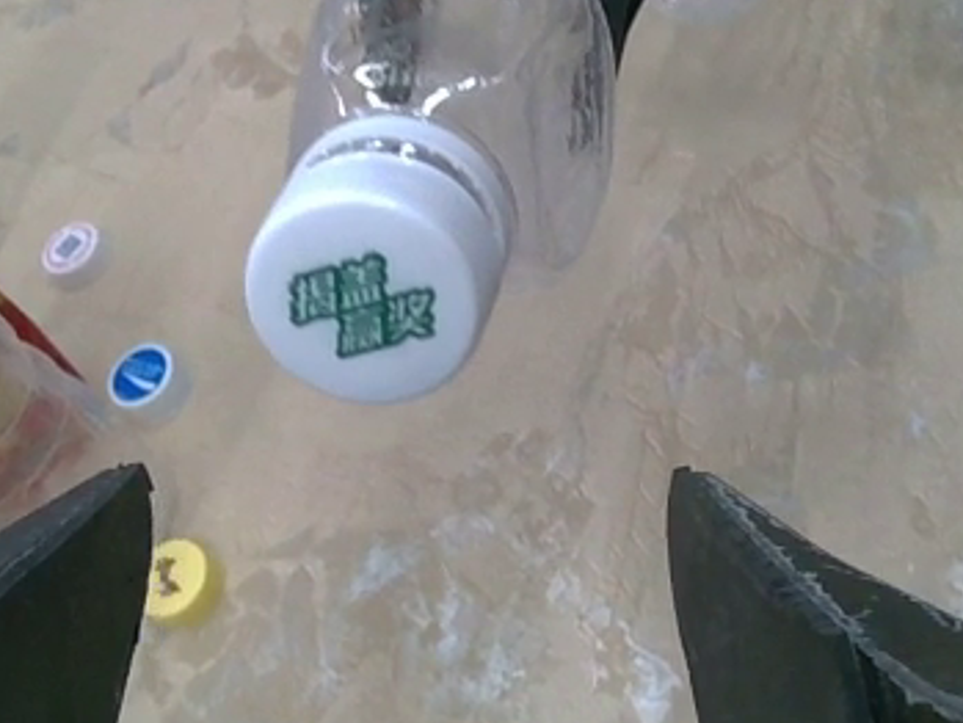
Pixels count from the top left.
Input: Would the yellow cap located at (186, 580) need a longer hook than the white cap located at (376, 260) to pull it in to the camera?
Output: Yes.
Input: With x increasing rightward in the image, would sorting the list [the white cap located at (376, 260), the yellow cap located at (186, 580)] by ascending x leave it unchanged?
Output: No.
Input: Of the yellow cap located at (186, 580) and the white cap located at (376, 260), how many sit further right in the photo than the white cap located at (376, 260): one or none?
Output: None.
